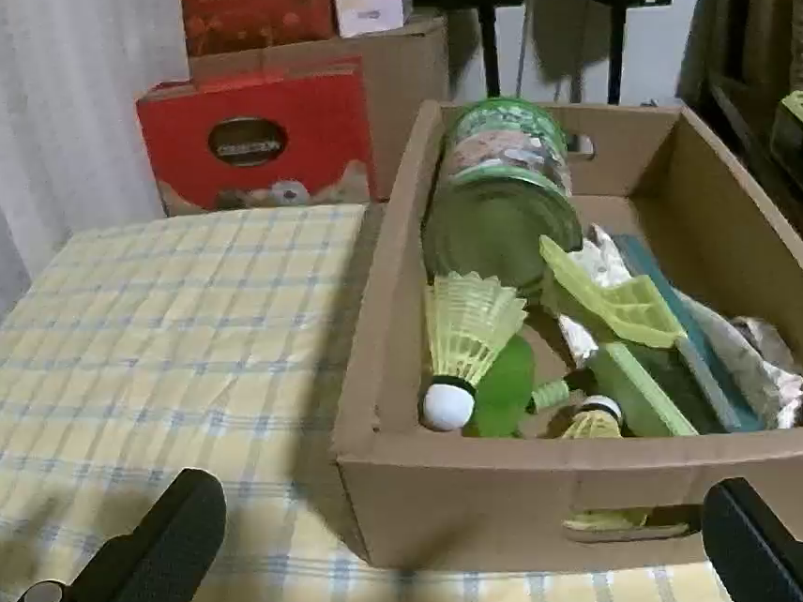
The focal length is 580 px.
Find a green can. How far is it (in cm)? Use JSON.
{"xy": [502, 191], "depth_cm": 33.7}
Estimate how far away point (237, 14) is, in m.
0.704
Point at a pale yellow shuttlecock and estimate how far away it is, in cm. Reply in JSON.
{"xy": [476, 314], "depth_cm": 31.6}
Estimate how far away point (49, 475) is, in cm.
28.2
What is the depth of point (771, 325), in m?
0.293
